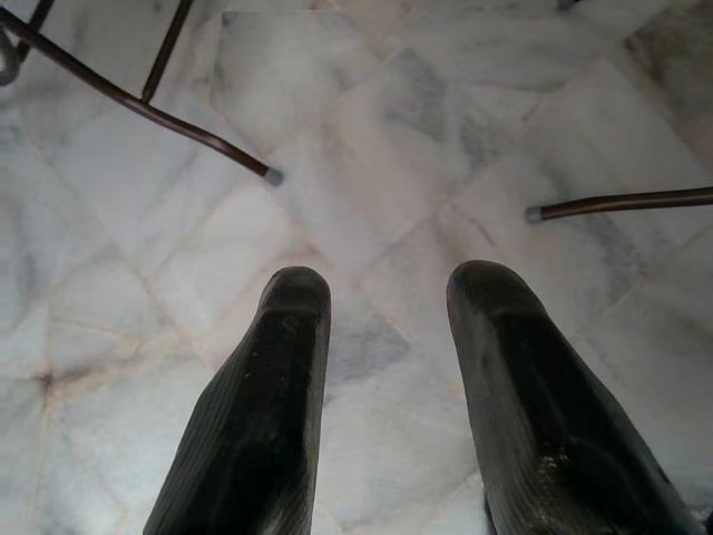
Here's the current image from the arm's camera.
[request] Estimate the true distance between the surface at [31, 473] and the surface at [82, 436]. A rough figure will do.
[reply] Looks like 93 millimetres.
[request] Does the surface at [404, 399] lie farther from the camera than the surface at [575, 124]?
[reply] No
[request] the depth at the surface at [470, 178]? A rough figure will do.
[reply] I'd say 752 millimetres.
